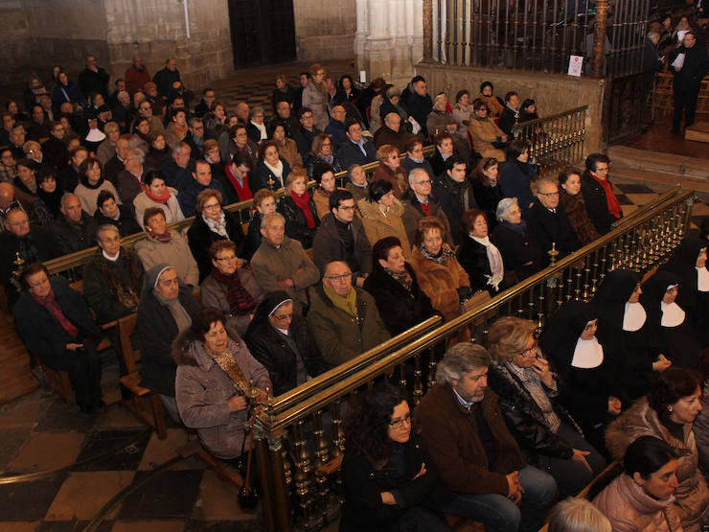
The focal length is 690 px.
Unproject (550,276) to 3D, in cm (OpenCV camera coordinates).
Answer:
(153, 8, 537)

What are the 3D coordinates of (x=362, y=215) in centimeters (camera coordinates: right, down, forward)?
(8, -47, 645)

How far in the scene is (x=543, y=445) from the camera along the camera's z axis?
4142mm

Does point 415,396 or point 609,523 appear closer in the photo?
point 609,523

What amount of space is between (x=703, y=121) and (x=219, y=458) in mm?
12028

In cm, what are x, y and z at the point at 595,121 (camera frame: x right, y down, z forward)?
(402, -241, 1143)

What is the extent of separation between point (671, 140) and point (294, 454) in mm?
10351

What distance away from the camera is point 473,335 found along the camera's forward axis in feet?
16.2

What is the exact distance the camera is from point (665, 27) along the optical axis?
14.6 metres

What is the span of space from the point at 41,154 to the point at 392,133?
15.2ft

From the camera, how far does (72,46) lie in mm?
19920

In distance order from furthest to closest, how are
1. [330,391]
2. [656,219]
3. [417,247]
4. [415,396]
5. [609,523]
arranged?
[656,219]
[417,247]
[415,396]
[330,391]
[609,523]

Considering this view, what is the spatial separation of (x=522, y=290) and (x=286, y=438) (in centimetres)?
227

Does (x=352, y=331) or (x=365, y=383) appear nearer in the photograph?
(x=365, y=383)

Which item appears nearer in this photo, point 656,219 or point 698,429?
point 698,429

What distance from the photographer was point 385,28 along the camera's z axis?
16.0m

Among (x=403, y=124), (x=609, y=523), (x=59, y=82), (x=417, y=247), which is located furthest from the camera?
(x=59, y=82)

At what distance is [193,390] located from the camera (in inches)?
171

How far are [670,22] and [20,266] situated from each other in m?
14.8

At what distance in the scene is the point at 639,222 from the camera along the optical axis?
254 inches

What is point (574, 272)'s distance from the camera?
22.7 feet

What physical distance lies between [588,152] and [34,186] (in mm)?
8384

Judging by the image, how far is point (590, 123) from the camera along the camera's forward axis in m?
11.5
